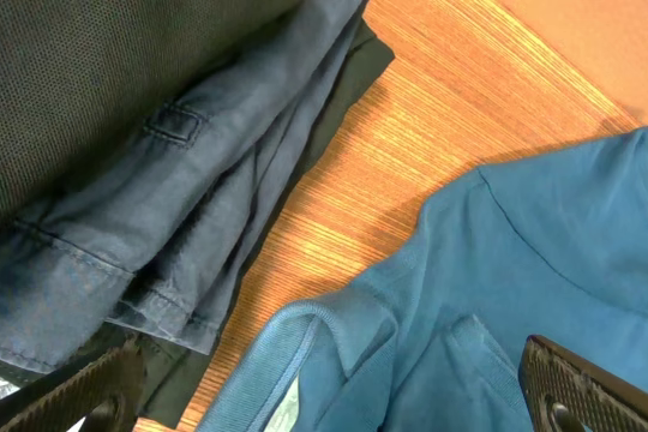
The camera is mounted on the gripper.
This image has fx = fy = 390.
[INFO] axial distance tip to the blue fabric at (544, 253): 197 millimeters
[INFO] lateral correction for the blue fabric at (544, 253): Right
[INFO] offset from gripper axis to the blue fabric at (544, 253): 169 millimeters right and 92 millimeters down
